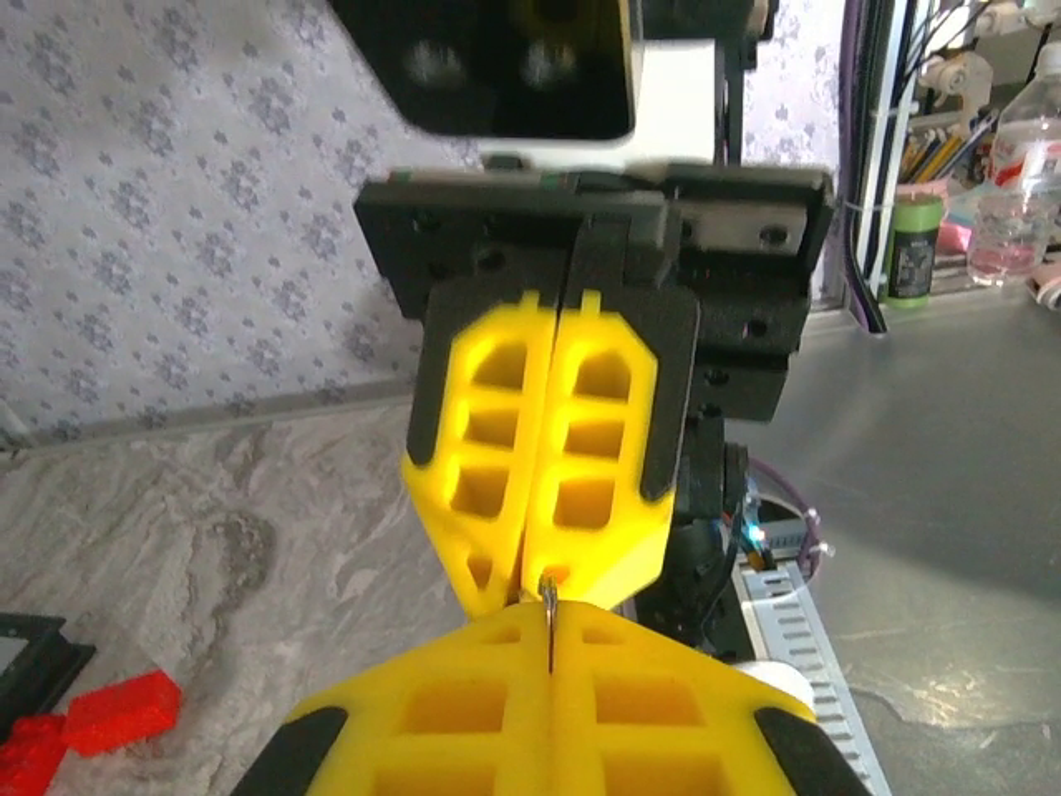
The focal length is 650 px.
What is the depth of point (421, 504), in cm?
11.8
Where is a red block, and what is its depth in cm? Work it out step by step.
Position in the image: (111, 717)
Edge pixels: (111, 685), (130, 741)
Size in the image = √((130 − 111)² + (741 − 685)²) = 59 px
Physical size ≈ 3.9 cm
Depth = focal length × physical size / size in the image = 650 × 3.9 / 59 = 43.0 cm
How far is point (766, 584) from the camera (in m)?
0.458
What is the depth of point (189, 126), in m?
0.599
